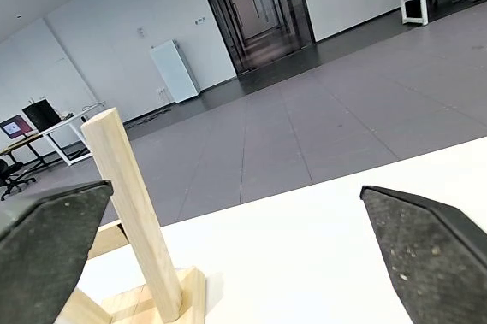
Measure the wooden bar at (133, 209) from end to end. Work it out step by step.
True size ≈ 21.2 cm
Edges: (97, 115), (176, 318)
Size in the image = √((176 - 97)² + (318 - 115)²) = 218 px
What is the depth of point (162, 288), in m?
0.264
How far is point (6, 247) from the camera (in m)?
0.052
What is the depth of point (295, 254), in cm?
30.8
